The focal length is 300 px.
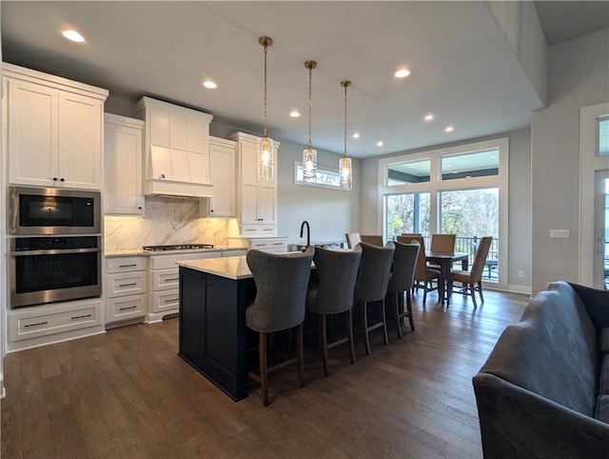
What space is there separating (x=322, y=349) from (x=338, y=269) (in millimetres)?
689

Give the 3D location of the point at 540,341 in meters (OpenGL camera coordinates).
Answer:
(0.97, -0.46, -1.22)

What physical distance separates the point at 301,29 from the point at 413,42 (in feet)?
3.44

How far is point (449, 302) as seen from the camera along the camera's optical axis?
4.67 m

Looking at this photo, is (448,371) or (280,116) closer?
(448,371)

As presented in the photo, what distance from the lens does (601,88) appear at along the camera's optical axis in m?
3.77

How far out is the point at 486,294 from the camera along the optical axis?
5363 millimetres

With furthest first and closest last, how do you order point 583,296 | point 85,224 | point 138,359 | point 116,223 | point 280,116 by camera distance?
point 280,116
point 116,223
point 85,224
point 138,359
point 583,296

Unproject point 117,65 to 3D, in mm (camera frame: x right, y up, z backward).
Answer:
(-2002, 1757, -3191)

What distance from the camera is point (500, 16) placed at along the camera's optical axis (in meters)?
2.55

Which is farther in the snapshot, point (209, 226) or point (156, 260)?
point (209, 226)

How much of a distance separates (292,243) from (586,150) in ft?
15.8

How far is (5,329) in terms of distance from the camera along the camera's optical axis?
2.82 meters

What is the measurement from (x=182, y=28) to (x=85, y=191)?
6.67 feet

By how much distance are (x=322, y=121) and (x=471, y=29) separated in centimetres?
267

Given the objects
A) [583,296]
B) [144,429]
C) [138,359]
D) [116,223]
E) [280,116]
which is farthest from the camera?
[280,116]

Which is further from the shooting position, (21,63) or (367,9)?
(21,63)

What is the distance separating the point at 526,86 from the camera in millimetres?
3625

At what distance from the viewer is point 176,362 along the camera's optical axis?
106 inches

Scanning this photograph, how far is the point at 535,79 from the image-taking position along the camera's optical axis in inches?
143

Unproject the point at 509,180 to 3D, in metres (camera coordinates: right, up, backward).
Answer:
(3.88, 0.93, -5.64)

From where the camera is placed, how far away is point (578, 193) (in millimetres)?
3957

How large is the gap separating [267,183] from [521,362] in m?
4.67
